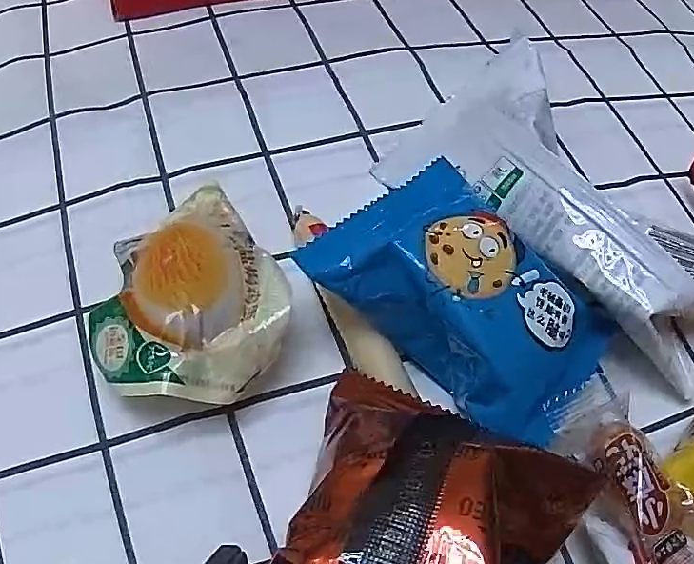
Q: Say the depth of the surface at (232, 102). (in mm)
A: around 275 mm
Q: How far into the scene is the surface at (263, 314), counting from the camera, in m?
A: around 0.188 m
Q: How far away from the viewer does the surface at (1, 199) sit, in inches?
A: around 9.5 in
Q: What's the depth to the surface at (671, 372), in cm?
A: around 20.6 cm
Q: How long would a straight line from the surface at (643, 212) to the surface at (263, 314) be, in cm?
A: around 15.9 cm
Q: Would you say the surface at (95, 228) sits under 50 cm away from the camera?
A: yes
